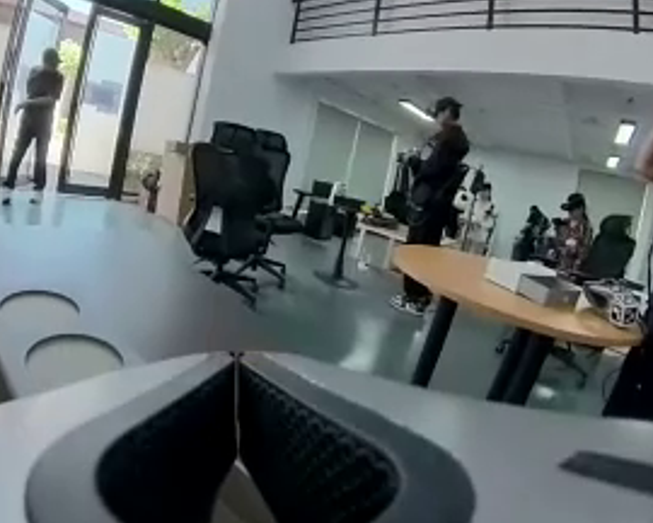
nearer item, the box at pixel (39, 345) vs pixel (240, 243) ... The box at pixel (39, 345)
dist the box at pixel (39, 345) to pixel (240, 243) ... 209cm
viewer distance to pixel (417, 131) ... 828cm
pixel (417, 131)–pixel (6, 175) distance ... 813cm
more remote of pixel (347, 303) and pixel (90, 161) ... Pixel (90, 161)
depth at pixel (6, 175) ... 322cm
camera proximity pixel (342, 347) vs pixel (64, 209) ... Pixel (342, 347)
